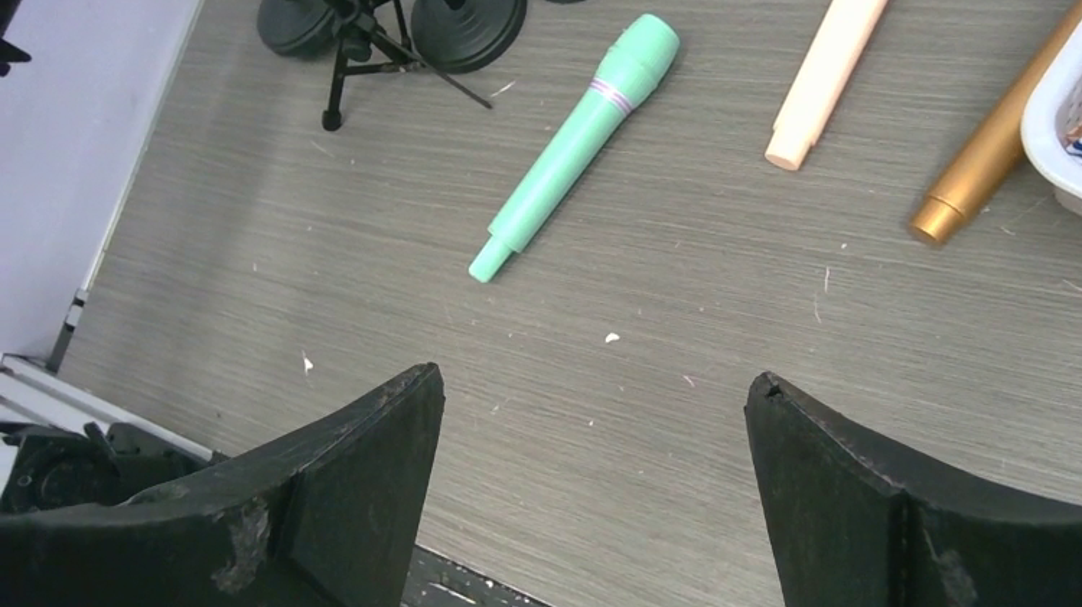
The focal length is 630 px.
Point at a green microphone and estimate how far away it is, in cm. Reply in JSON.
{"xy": [639, 58], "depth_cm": 44.9}
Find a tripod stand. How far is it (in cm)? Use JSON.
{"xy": [469, 26], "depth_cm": 53.3}
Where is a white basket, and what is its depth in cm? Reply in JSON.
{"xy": [1072, 94], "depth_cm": 29.7}
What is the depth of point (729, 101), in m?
0.46
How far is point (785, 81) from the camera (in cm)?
44.9
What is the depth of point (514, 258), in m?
0.49
